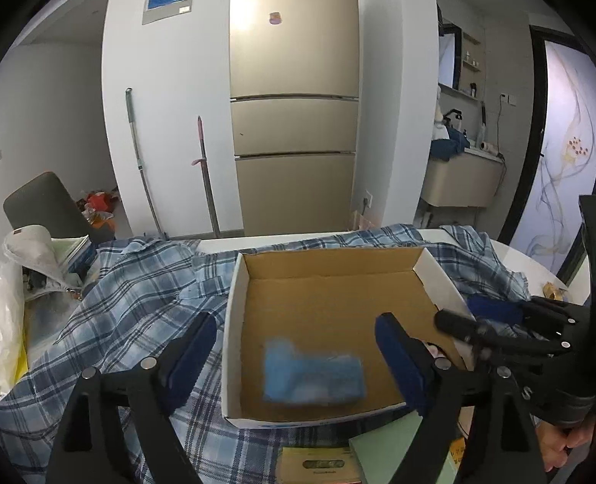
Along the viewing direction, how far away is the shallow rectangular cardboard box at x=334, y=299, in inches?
I'd estimate 10.3 inches.

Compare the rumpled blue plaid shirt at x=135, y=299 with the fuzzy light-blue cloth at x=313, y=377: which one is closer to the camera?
Pretty sure it's the fuzzy light-blue cloth.

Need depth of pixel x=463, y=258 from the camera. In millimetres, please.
Somewhere near 290 millimetres.

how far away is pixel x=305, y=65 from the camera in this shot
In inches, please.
Close to 28.6 inches.

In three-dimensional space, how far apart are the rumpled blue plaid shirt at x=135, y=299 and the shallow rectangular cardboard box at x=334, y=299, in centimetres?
The distance is about 23.3 centimetres.

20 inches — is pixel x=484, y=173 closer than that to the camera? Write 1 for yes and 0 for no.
0

